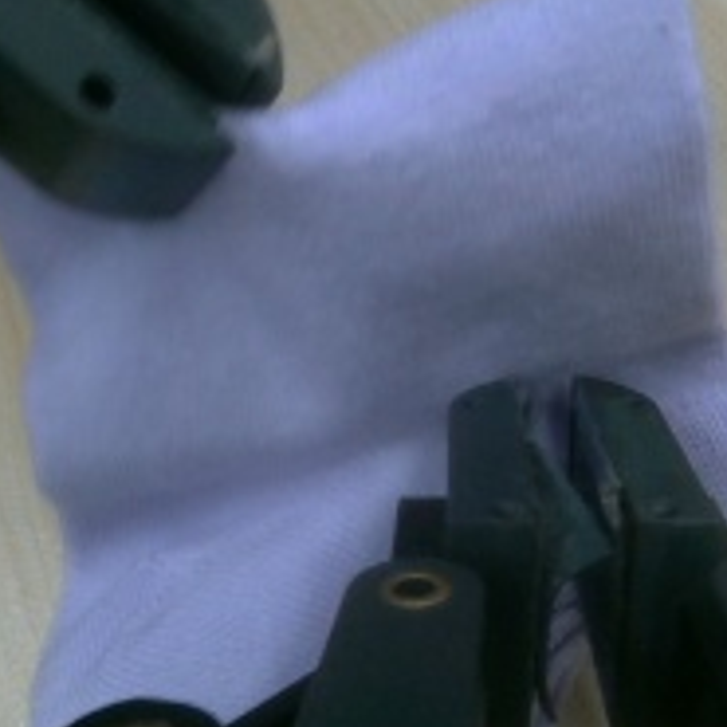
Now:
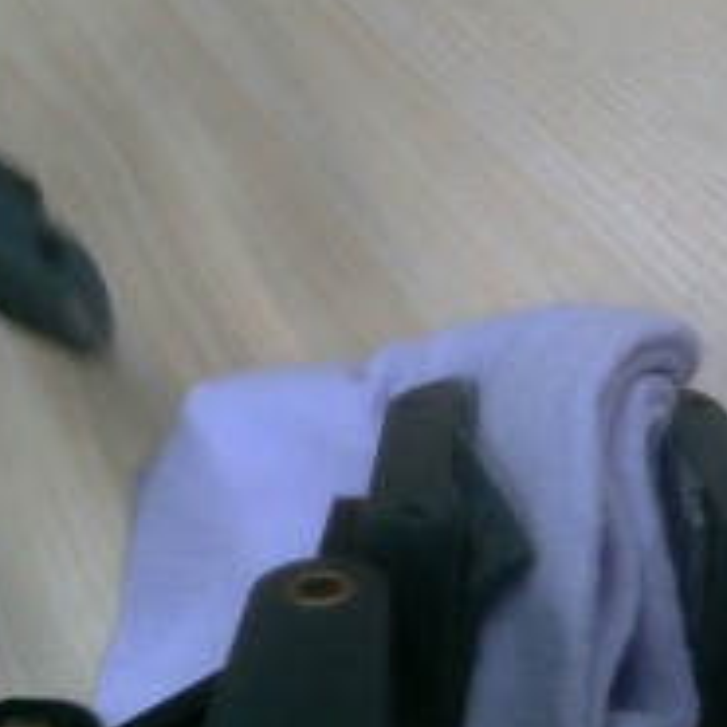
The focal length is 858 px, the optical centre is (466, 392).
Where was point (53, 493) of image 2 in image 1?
[0, 513]
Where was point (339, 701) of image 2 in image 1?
on the gripper
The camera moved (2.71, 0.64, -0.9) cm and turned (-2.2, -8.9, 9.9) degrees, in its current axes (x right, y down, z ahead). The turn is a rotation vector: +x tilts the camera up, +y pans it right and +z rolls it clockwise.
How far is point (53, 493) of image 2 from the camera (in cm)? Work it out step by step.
Match in image 1: (0, 513)
Lens distortion: small
Without the rotation = (0, 513) rotated by (2.2, 8.9, -9.9) degrees = (184, 535)
Disparity in x = 184 - 53 = 131 px
Pixels from centre = 184 - 466 = -282 px
Depth = (focal length * move right - pixels from centre * move ahead) / disparity = (858 * 2.71 - (-282) * (-0.9)) / 131 = (2325.18 - 253.8) / 131 = 2071.38 / 131 = 15.8 cm
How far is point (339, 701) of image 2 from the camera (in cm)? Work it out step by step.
Match in image 1: it moves with the camera, so can't triangulate
Depth by eye ≈ 5.4 cm
